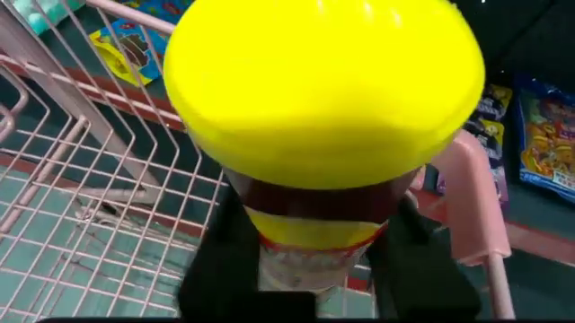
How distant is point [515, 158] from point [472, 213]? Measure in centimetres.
39.9
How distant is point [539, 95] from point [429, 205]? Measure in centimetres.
31.4
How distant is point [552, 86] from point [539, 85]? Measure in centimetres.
2.4
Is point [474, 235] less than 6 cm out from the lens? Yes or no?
No.
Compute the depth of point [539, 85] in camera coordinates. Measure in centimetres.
51.8
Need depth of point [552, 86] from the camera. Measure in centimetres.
52.1
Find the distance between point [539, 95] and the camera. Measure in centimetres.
50.5
